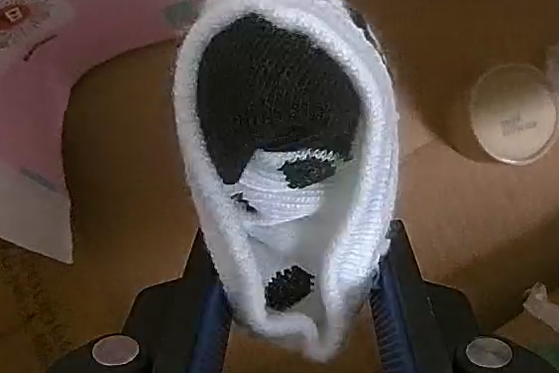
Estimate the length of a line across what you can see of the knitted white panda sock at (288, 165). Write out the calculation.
Physical size ≈ 3.5 cm
Opposite edges: (189, 182), (398, 148)
Size in the image = √((398 − 189)² + (182 − 148)²) = 212 px
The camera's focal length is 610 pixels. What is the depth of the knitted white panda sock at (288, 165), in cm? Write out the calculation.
Depth = focal length × physical size / size in the image = 610 × 3.5 / 212 = 10.1 cm
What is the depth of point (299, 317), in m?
0.106
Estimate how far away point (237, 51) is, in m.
0.094
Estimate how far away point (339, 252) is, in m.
0.102
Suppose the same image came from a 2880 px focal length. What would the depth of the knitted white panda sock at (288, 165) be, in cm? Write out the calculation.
Depth = focal length × physical size / size in the image = 2880 × 3.5 / 212 = 47.5 cm
